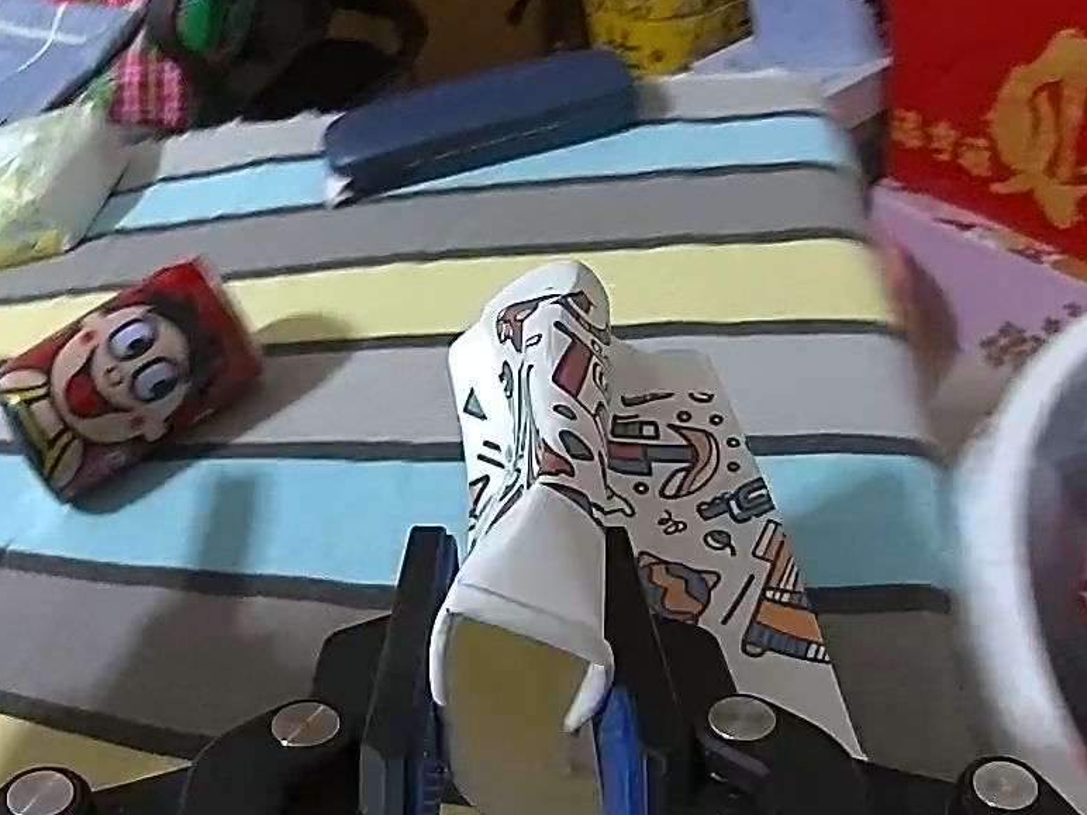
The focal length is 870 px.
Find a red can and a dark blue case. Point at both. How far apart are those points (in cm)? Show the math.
Red can: pixel (138, 370), depth ≈ 25.2 cm
Dark blue case: pixel (544, 104), depth ≈ 38.0 cm
Difference in the image plane ≈ 17.5 cm
Depth difference = 38.0 - 25.2 = 12.8 cm
Distance = √(difference in the image plane² + depth difference²) = √(17.5² + 12.8²) = 21.7 cm
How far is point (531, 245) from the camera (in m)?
0.331
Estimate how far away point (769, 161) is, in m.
0.346
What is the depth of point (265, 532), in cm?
24.0
